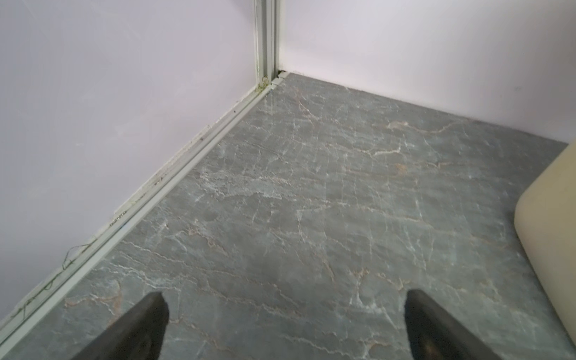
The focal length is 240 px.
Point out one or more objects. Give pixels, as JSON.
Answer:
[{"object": "bin", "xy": [569, 237]}]

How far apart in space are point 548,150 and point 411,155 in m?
0.191

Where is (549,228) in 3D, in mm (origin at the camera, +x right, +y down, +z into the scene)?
(212, 36, 203)

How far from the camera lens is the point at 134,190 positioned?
27.0 centimetres

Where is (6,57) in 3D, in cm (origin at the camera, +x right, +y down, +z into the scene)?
(-20.0, -8.1, 16.0)

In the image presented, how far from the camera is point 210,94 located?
0.356m

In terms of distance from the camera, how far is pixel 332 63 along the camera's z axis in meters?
0.430

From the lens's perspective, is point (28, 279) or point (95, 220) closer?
point (28, 279)

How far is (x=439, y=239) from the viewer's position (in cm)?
23.2

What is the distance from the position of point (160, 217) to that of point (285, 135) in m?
0.178

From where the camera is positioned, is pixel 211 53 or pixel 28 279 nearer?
pixel 28 279

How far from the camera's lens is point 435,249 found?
0.226 meters

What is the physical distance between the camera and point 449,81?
1.234 ft

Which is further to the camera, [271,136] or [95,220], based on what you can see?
[271,136]

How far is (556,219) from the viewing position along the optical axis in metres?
0.197

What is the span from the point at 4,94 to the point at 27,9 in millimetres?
60

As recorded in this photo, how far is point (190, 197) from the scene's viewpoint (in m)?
0.251

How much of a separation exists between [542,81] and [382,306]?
379mm
